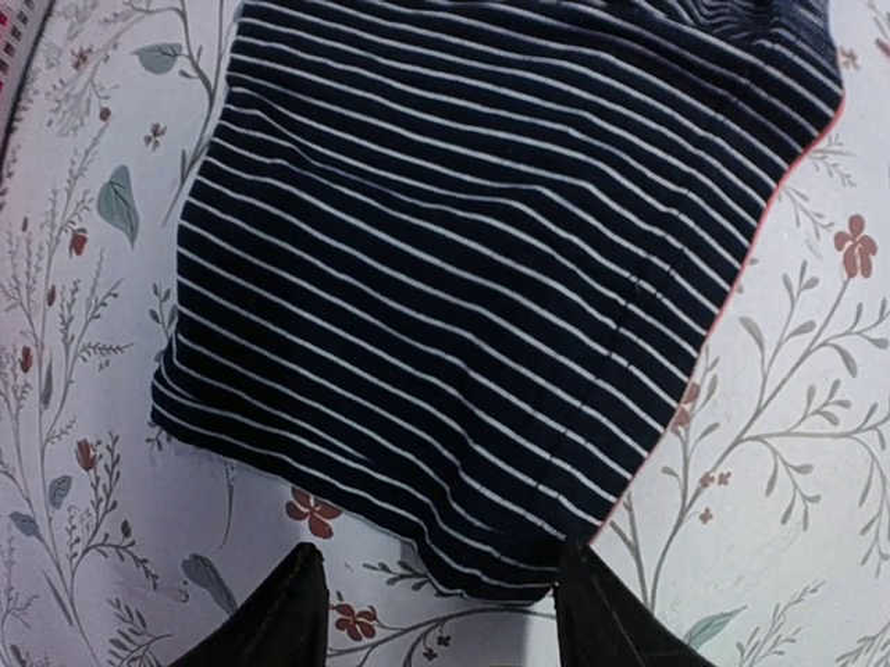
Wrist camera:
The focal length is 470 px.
Question: Could you estimate how far the underwear @ (470, 218) is from the camera?
Answer: 114 mm.

Question: What would it take, sideways and vertically, for the arm to point at the underwear @ (470, 218)?
Answer: Right 7 mm, up 62 mm.

